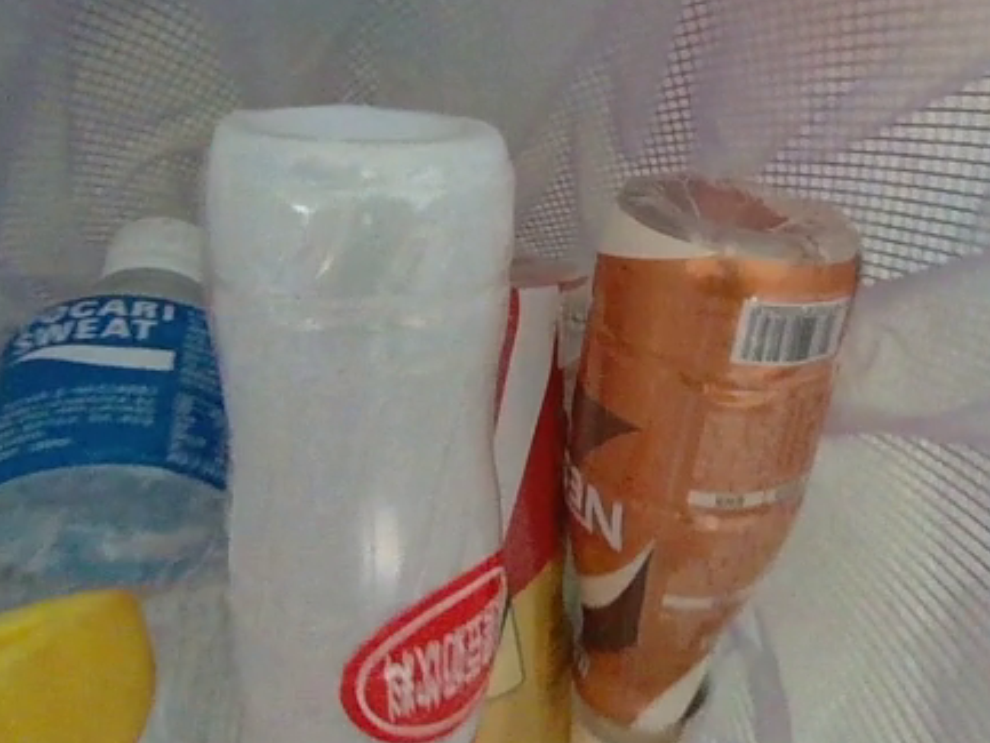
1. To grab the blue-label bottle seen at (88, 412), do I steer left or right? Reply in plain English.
Left, as far as I can tell.
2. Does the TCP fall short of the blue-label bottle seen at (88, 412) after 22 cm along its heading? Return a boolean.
false
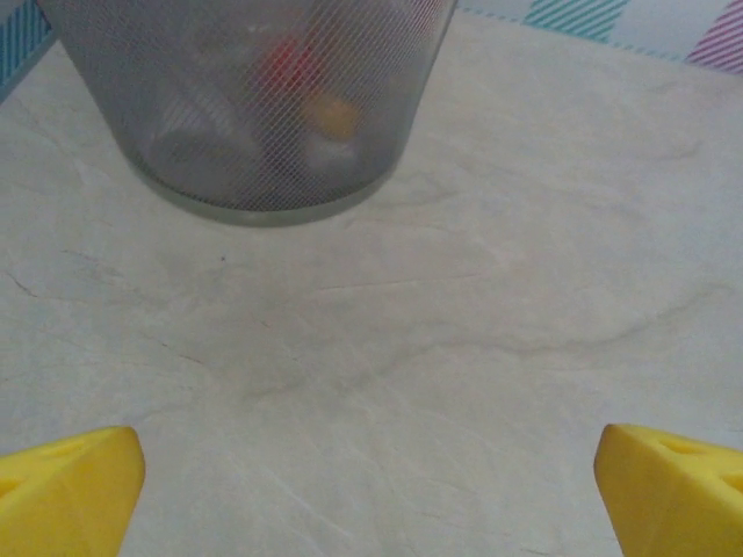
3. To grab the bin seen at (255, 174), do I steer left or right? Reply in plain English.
Left, as far as I can tell.
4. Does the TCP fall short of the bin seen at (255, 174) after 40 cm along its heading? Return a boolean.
false
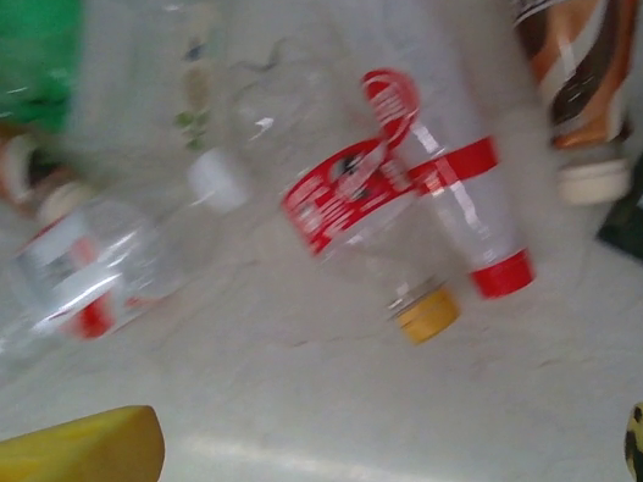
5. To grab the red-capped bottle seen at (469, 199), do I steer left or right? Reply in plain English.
Right, as far as I can tell.
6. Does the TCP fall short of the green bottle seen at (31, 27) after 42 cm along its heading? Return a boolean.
false
